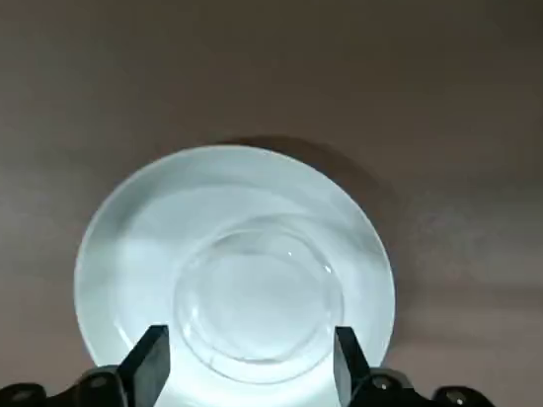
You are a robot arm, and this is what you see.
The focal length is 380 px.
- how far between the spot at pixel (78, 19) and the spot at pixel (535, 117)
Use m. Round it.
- Straight line: 0.26 m.
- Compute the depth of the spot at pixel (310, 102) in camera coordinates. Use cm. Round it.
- The spot at pixel (310, 102) sits about 21 cm away.
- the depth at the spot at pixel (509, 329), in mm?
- Somewhere near 228 mm.
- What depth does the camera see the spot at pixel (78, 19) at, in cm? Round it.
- Close to 21 cm.
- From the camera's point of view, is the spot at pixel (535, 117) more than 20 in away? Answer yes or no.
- No.
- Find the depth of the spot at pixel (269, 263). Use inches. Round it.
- Roughly 9 in.
